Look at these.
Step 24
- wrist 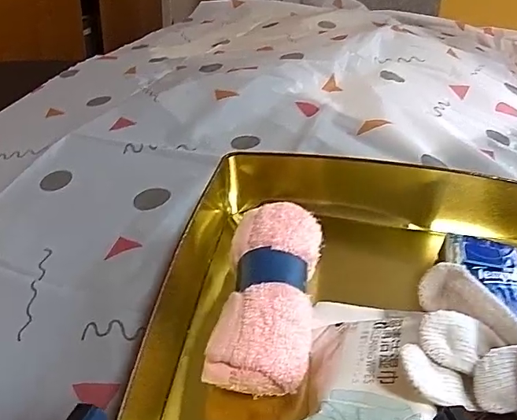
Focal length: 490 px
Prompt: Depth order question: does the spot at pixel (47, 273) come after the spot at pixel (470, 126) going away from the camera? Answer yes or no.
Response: No.

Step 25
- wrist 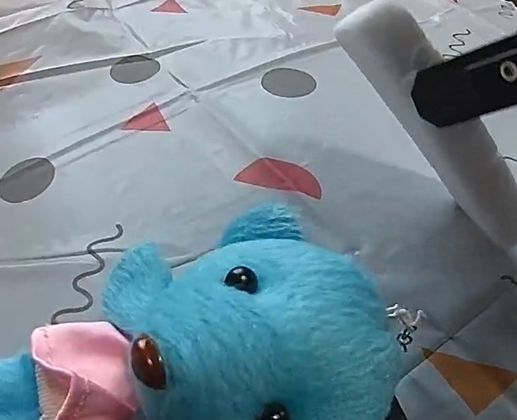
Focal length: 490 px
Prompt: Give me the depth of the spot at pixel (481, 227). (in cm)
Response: 19.1 centimetres.

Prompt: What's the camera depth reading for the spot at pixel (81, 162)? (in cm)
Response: 22.7 centimetres.

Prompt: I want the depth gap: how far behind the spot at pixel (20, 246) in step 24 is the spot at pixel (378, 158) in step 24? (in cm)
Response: 8.9 centimetres.

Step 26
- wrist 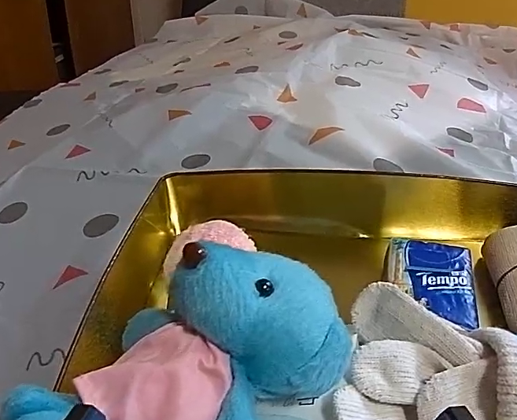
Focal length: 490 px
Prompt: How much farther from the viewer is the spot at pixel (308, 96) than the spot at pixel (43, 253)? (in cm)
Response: 17.8 centimetres.

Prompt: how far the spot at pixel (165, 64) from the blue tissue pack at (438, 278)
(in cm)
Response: 63.1 centimetres.

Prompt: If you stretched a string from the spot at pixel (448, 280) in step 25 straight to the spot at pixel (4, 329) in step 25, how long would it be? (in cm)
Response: 17.2 centimetres.

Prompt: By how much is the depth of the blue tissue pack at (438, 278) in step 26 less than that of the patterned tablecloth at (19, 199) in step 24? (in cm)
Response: 13.3 centimetres.

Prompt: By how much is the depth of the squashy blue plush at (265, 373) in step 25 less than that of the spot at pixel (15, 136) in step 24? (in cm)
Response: 40.7 centimetres.

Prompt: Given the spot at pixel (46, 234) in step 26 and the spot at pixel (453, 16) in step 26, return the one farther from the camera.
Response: The spot at pixel (453, 16) in step 26.

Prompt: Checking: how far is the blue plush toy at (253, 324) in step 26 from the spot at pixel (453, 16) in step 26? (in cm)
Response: 93.8 centimetres.

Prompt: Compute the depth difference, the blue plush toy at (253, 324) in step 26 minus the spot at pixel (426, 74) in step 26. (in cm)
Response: -40.4 centimetres.

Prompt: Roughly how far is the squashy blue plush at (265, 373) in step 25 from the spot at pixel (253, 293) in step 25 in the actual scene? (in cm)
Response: 2.0 centimetres.

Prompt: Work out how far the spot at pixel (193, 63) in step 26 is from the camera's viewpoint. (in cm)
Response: 72.9 centimetres.

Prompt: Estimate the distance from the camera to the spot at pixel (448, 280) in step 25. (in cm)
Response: 17.5 centimetres.

